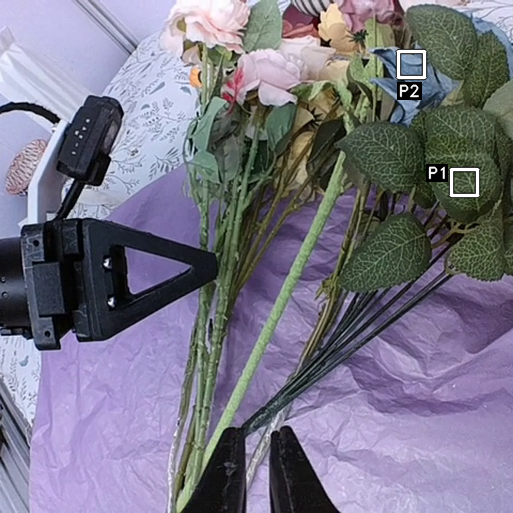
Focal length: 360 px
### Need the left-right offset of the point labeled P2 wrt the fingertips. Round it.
Right: 8 centimetres

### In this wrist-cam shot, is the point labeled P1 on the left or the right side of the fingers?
Right

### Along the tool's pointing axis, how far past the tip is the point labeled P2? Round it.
12 centimetres

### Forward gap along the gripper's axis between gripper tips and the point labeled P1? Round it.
8 centimetres

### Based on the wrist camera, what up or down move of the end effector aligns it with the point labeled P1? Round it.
Up: 6 centimetres

